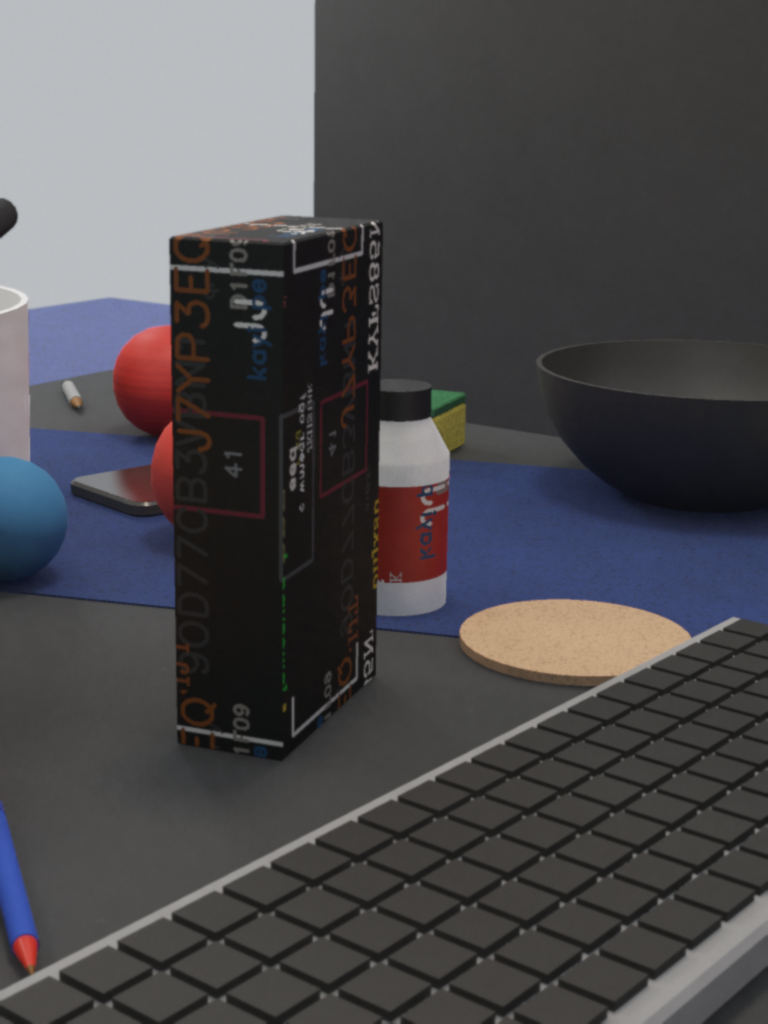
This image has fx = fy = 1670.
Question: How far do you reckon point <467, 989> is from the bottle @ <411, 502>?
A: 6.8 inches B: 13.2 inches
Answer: B

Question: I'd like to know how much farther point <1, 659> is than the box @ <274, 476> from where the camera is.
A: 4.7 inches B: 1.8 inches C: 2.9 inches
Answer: A

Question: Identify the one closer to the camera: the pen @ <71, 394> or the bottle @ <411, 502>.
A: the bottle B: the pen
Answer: A

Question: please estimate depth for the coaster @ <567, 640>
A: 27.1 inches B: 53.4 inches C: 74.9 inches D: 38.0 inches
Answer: A

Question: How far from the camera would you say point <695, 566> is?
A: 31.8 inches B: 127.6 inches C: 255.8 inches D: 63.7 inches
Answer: A

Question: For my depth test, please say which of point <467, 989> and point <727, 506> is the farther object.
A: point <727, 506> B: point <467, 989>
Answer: A

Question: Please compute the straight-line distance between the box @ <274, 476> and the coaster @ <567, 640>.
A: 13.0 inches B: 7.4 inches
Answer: B

